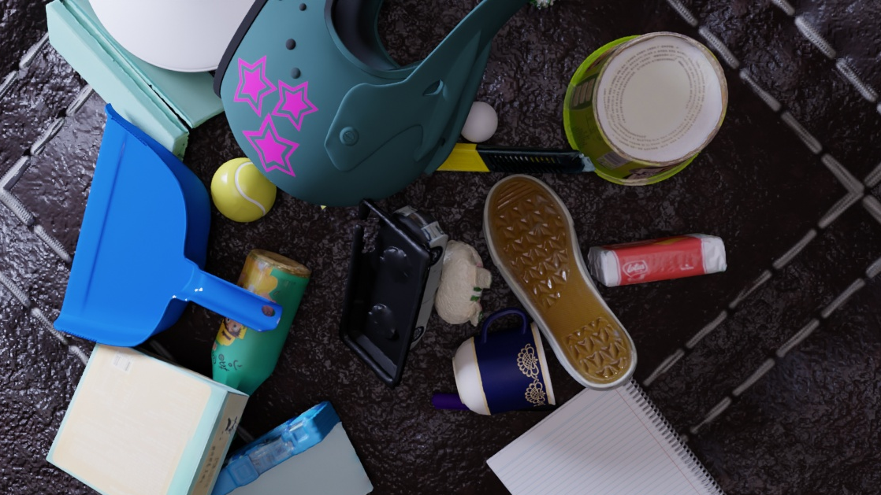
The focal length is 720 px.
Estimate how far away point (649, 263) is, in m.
0.689
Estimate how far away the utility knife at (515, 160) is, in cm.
72.1
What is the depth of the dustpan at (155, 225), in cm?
72.2
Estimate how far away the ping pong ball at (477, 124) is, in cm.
72.5
